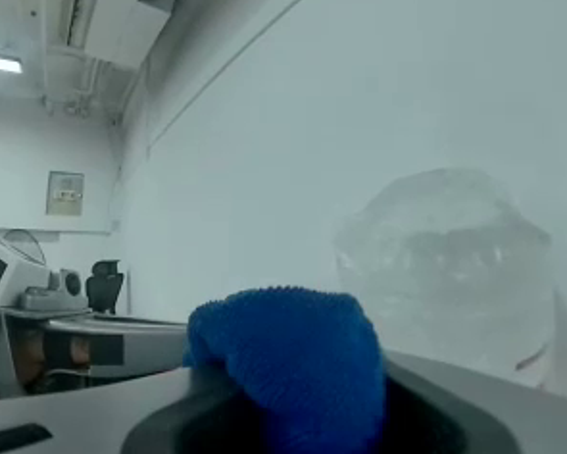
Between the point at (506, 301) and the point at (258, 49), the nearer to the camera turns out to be the point at (506, 301).
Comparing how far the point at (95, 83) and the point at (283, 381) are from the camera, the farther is the point at (95, 83).
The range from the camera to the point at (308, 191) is 78 cm.
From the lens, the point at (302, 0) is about 81 cm away.
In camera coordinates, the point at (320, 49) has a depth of 75 cm.
